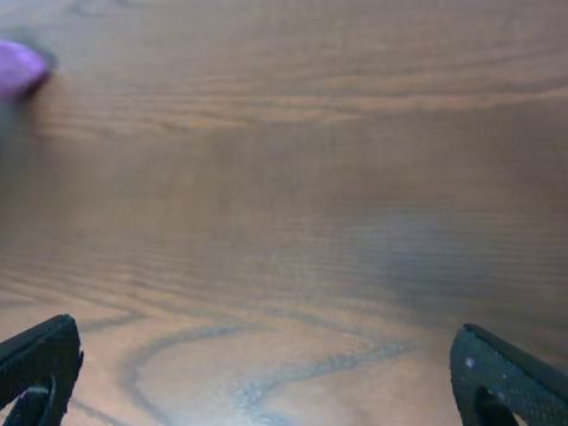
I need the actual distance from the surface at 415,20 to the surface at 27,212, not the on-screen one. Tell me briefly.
~42.7 cm
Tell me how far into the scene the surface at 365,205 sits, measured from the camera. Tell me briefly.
29.0 cm from the camera.
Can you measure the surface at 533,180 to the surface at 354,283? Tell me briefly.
Around 14.0 cm.
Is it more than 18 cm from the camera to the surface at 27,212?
yes
